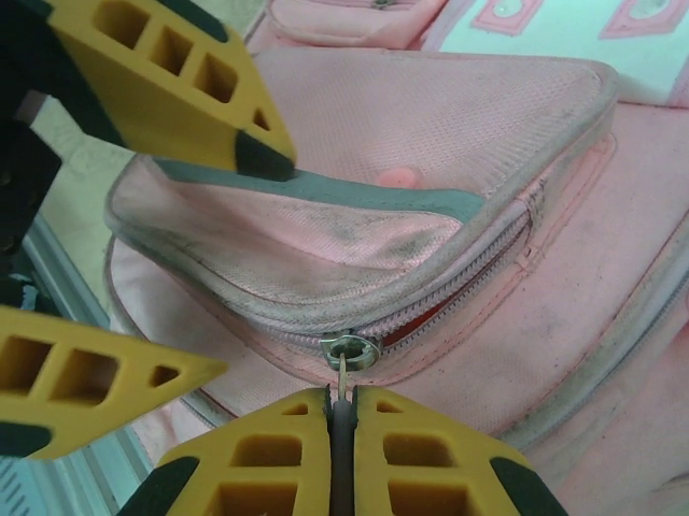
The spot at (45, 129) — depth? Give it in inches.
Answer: 20.2
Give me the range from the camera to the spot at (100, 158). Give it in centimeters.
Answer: 44.2
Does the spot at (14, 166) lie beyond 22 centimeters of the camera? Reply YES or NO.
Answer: NO.
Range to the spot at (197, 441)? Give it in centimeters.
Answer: 6.8
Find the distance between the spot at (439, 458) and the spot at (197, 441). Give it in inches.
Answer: 1.6
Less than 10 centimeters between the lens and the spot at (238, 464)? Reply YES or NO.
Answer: YES.
